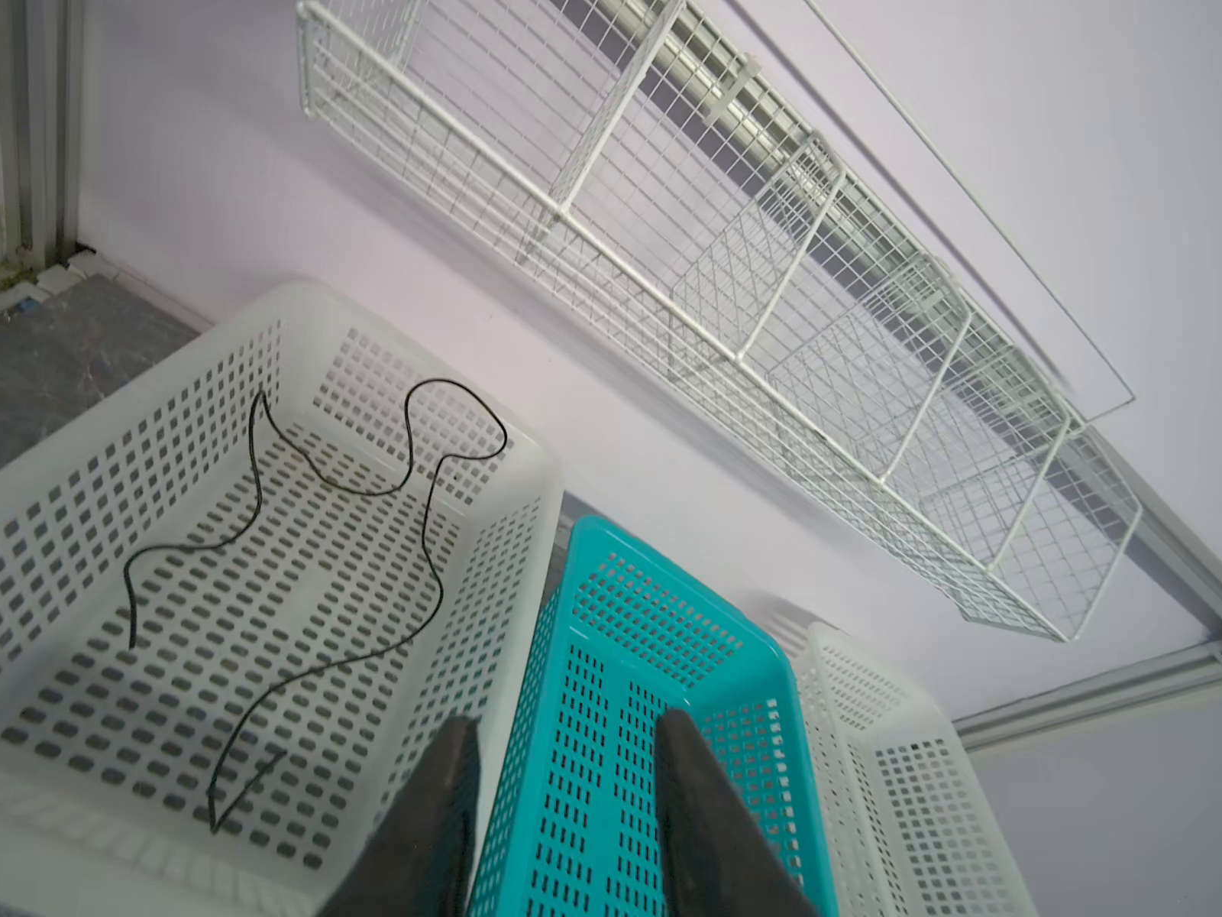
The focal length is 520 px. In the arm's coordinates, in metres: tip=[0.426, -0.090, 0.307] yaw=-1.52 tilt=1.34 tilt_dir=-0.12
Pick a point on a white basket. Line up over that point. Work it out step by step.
White basket: pixel (14, 750)
Where the gripper would land: below the image
Error right in the image ~ -0.112 m
Error up in the image ~ 0.060 m
Image right, in the arm's axes = (cos(yaw), sin(yaw)) = (cos(-1.52), sin(-1.52)) = (0.051, -0.999)
Image up, in the arm's axes = (-sin(yaw), cos(yaw)) = (0.999, 0.051)
Move = error right * image right + error up * image up = -0.112 * (0.051, -0.999) + 0.060 * (0.999, 0.051) = (0.054, 0.115) m
Goal = tip + move = (0.426, -0.090) + (0.054, 0.115) = (0.480, 0.025) m
Distance to move = sqrt(0.054**2 + 0.115**2) = 0.127 m
Lined up already (within 0.02 m)? 0.127 >= 0.02, so no
